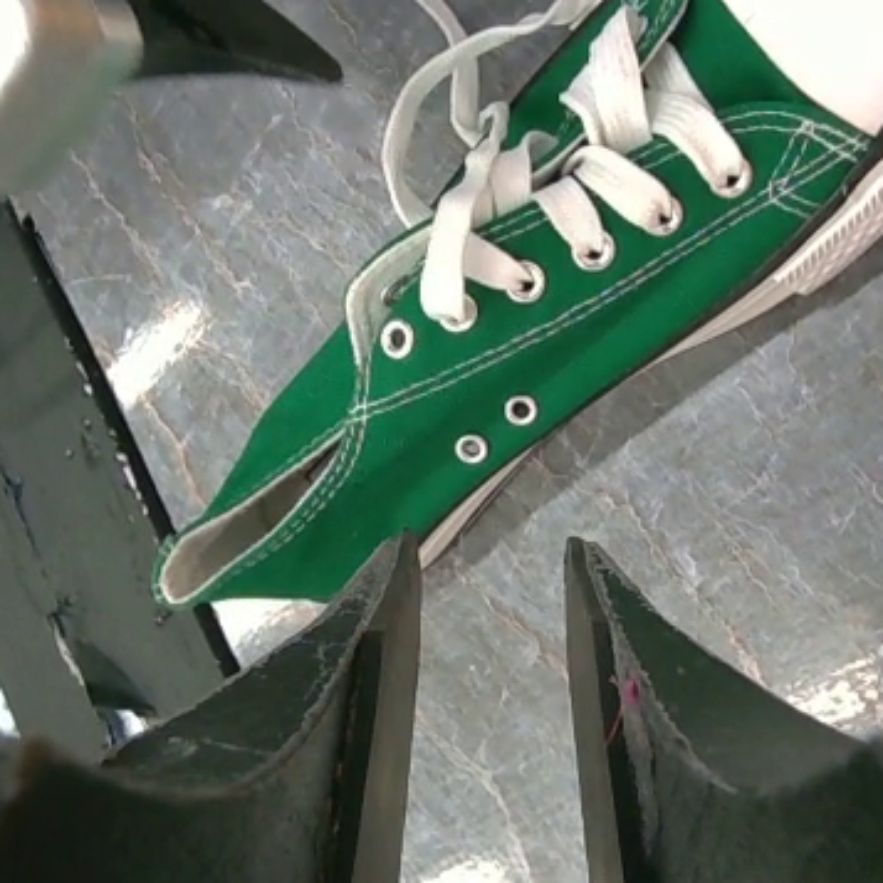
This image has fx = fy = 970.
Query: If the green canvas sneaker switched sides relative to the gripper, would it end up on the camera's left?
Options: yes | no
Result: yes
Query: Sliding the camera sideways to centre the green canvas sneaker, which way should it move, left or right?
Options: right | left
Result: right
